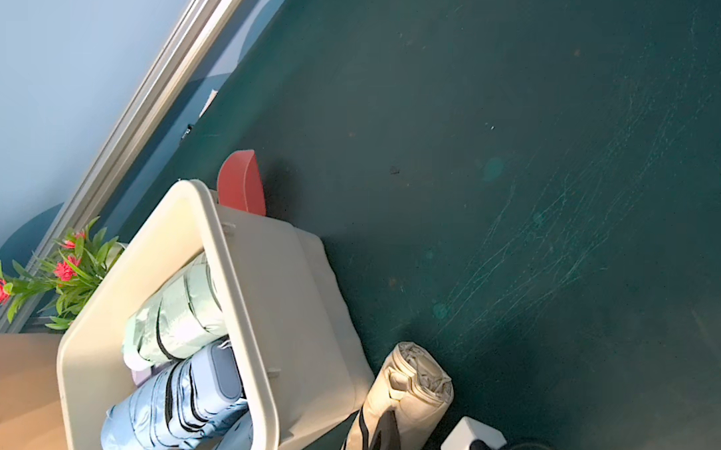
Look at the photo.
| the surface at (228,150) z distance from camera | 59 centimeters |
| greater camera distance (the surface at (117,418), the cream folded umbrella near (411,387)) | the surface at (117,418) |
| depth of the surface at (639,377) | 26 centimeters |
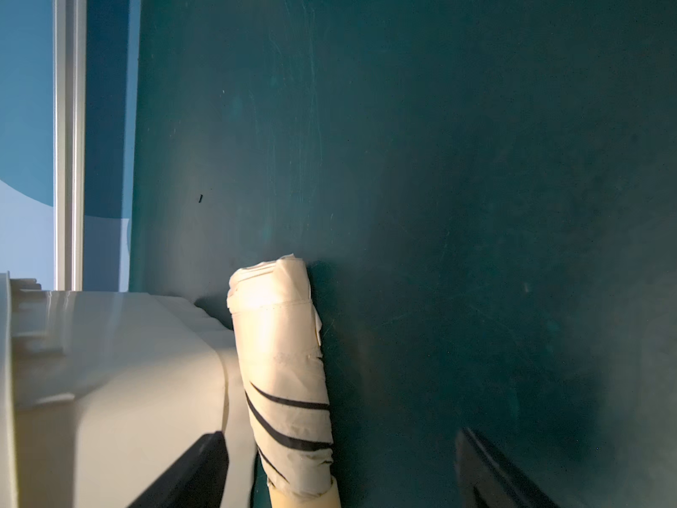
| the surface at (268,190) z distance from camera | 22 centimeters |
| greater camera distance (the surface at (348,87), the box wall near (114,374)) | the surface at (348,87) |
| depth of the umbrella near (285,374) | 15 centimeters |
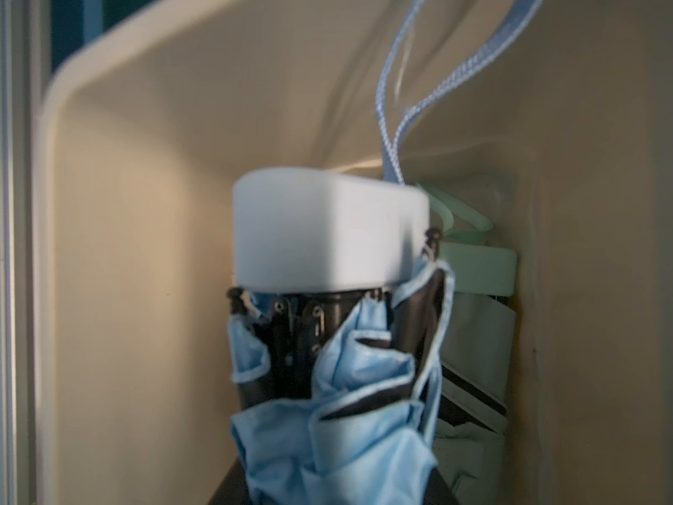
| the surface at (110,262) z distance from camera | 12 centimeters |
| greater camera distance (the surface at (519,27), the surface at (350,106)) | the surface at (350,106) |
| depth of the surface at (71,282) | 11 centimeters |
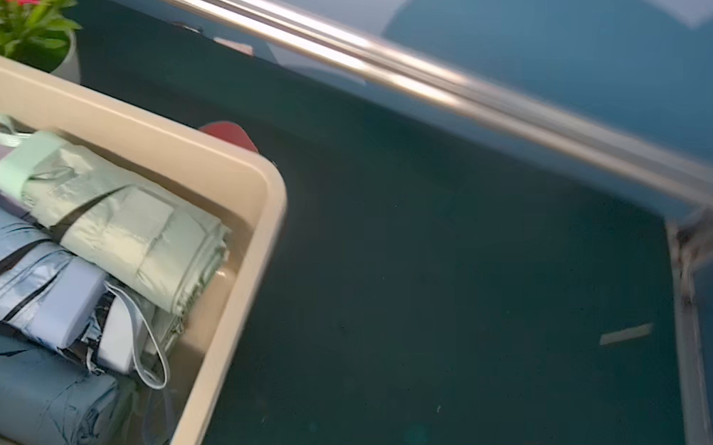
| the surface at (60,178) z distance from camera | 31 centimeters |
| greater camera distance (the surface at (176,298), the surface at (285,337)) | the surface at (285,337) |
| depth of the surface at (558,189) | 62 centimeters |
